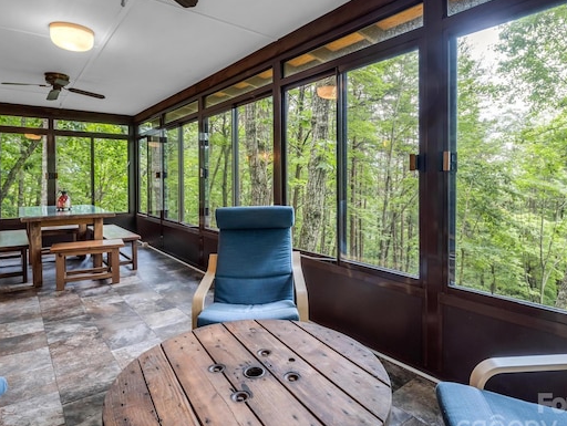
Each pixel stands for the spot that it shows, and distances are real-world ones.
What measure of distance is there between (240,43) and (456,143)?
2544 mm

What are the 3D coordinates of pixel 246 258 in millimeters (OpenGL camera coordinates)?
(-280, -341, -2650)

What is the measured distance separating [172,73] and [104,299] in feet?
9.80

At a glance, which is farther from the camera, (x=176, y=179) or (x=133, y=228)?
(x=133, y=228)

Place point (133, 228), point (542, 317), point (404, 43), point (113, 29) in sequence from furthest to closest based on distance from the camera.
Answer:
point (133, 228) → point (113, 29) → point (404, 43) → point (542, 317)

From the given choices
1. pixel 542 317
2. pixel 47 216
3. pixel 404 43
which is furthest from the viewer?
pixel 47 216

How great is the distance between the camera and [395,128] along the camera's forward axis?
102 inches

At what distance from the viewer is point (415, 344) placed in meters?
2.38

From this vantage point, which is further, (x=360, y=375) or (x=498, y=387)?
(x=498, y=387)

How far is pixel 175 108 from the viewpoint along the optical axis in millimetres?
5827

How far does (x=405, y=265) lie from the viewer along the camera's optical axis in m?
2.50

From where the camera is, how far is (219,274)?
264 centimetres

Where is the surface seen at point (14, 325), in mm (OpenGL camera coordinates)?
(-2421, -1010, -3255)

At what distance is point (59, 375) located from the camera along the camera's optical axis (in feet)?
7.97

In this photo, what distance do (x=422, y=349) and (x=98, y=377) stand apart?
2.19 meters

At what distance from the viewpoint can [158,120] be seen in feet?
21.3

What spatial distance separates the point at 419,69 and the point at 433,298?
158 centimetres

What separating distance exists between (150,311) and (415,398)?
2.62 m

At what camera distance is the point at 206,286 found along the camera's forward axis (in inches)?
94.1

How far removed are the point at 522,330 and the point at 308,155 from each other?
2385mm

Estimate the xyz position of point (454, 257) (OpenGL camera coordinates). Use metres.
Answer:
(1.13, -0.29, -2.21)

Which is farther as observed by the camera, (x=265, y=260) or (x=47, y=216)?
(x=47, y=216)

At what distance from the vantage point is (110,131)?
7317mm
